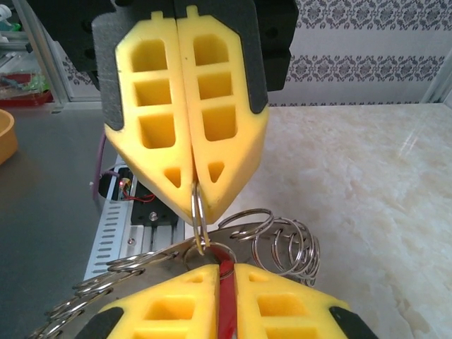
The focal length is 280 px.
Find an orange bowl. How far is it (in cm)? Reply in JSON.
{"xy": [5, 141], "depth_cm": 49.1}
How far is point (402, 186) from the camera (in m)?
0.507
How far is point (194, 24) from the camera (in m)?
0.087
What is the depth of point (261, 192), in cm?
48.3
